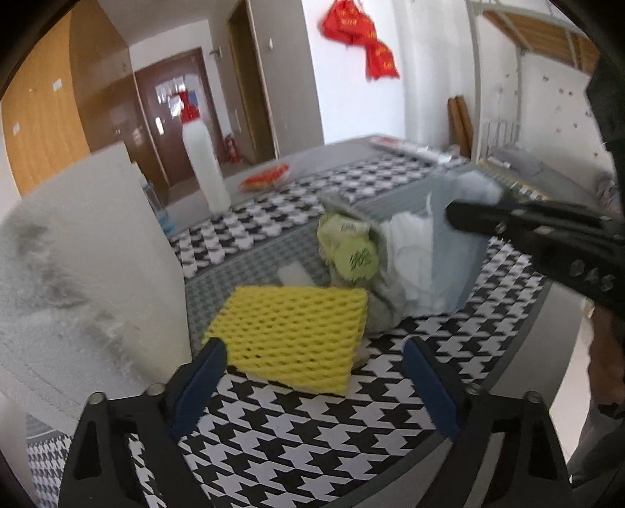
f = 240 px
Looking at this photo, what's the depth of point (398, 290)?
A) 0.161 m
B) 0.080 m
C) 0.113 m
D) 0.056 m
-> A
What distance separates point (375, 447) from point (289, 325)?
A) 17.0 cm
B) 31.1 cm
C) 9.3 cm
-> C
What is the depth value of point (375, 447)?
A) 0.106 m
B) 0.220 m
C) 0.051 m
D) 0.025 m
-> A
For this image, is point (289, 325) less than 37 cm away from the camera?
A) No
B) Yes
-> B
